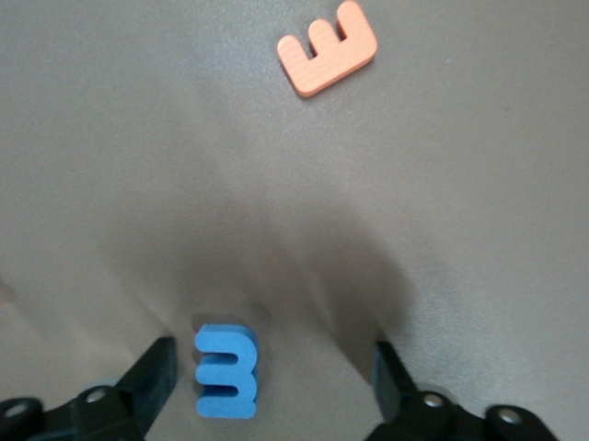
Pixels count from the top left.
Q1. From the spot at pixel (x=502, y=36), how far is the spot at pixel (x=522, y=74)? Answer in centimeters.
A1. 1.6 centimeters.

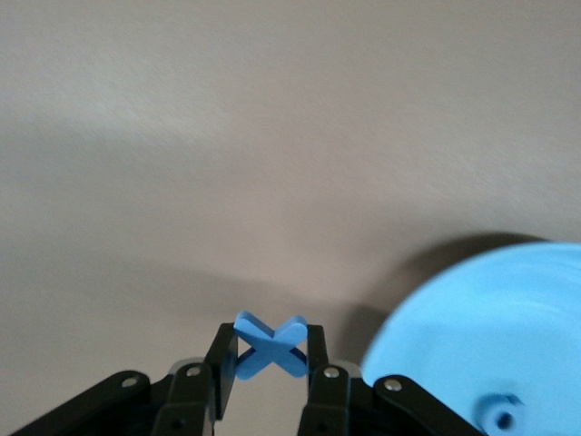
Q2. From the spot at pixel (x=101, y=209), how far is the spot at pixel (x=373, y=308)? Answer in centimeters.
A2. 17.1 centimeters.

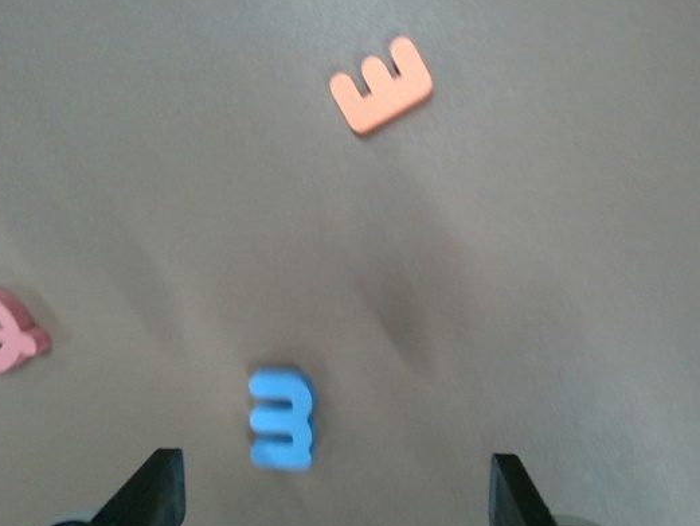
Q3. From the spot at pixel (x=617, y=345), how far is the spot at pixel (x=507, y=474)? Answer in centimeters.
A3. 8.3 centimeters.

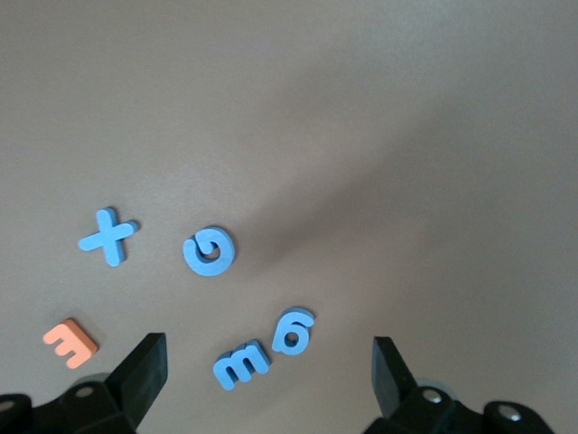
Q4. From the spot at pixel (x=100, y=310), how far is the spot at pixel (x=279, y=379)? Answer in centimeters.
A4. 13.6 centimeters.

